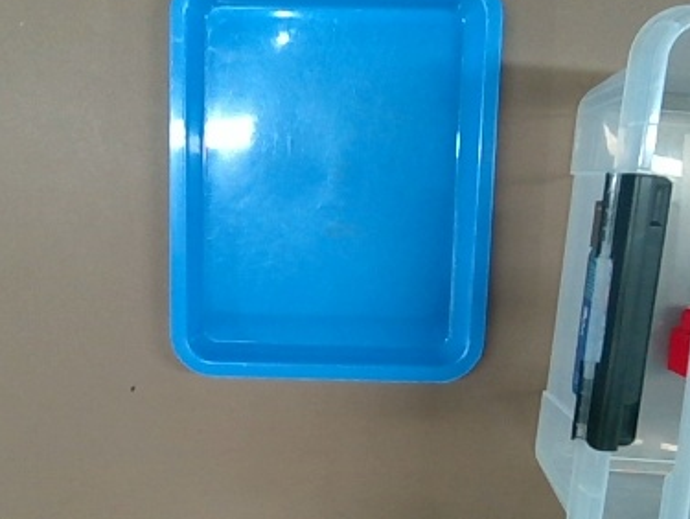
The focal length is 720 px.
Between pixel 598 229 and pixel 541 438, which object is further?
pixel 541 438

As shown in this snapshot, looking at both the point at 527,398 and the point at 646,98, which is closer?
the point at 646,98

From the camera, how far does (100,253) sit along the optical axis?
608 millimetres

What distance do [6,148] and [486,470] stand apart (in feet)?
1.664

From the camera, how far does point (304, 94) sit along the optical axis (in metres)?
0.605

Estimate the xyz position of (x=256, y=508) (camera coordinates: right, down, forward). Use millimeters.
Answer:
(-81, 227, 634)

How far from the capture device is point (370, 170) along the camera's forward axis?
2.011 ft

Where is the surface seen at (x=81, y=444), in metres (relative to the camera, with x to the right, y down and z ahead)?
(-0.238, 0.167, 0.620)

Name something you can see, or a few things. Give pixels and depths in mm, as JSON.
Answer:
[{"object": "tray", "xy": [188, 188], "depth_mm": 583}, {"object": "latch", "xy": [624, 315], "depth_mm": 458}]

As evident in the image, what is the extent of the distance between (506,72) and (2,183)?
438 mm

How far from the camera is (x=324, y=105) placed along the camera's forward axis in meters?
0.607

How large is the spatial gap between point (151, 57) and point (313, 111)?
5.61 inches

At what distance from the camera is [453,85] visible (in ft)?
2.005

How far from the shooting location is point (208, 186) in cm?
60.6

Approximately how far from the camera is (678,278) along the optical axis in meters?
0.631

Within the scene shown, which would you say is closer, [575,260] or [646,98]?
[646,98]

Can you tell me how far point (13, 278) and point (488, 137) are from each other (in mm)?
421

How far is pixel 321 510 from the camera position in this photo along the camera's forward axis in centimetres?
63.7
